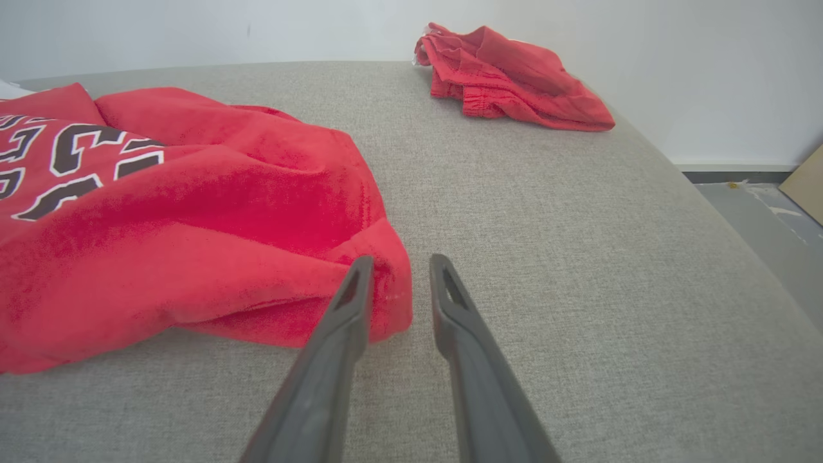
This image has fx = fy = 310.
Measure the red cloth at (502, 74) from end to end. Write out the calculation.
Physical size ≈ 16.6 cm
Edge pixels: (420, 63), (584, 86)
Size in the image = √((584 − 420)² + (86 − 63)²) = 166 px
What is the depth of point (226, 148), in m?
0.172
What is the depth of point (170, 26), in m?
0.467
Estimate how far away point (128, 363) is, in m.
0.142
